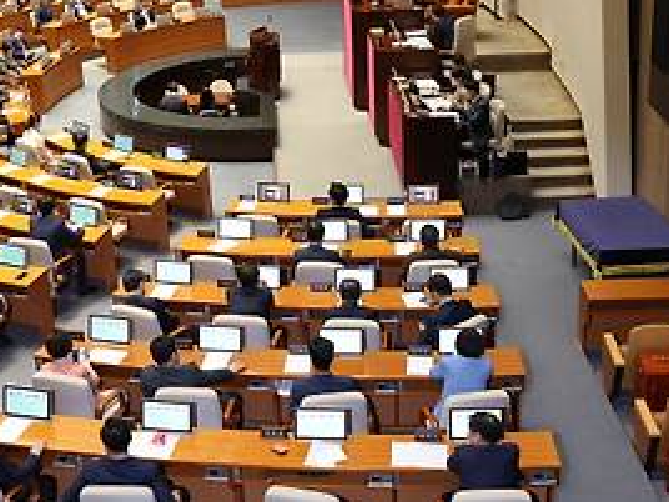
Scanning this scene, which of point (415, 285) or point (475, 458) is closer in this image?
point (475, 458)

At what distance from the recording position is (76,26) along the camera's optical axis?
22.1 meters

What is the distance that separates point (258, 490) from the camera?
8.58 m

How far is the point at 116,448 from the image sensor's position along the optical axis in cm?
756

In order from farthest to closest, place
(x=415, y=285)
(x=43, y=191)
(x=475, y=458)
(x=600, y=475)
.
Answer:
(x=43, y=191) > (x=415, y=285) > (x=600, y=475) > (x=475, y=458)

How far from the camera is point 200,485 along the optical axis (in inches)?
341

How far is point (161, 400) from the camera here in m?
8.77

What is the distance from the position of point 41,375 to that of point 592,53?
774cm

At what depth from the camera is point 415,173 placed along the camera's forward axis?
14681 mm

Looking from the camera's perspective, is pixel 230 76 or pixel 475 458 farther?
pixel 230 76

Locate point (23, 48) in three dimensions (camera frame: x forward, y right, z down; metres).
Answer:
(20.72, -5.57, -3.62)

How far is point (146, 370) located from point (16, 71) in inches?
464

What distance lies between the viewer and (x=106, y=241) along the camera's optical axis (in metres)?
12.9

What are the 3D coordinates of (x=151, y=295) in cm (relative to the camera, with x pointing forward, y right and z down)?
(1129, -176, 43)

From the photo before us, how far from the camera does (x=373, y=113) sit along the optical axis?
56.8ft

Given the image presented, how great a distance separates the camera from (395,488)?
8.37 m

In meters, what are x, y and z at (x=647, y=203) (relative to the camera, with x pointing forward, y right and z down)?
(12.79, 3.29, -0.52)

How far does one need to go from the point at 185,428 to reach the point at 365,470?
55.5 inches

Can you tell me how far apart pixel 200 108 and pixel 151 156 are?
2.70 m

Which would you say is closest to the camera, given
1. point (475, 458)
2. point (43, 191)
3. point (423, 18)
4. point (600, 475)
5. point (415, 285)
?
point (475, 458)

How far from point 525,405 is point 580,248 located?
7.49 feet

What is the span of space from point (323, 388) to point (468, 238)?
4.33 metres

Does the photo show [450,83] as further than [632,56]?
Yes
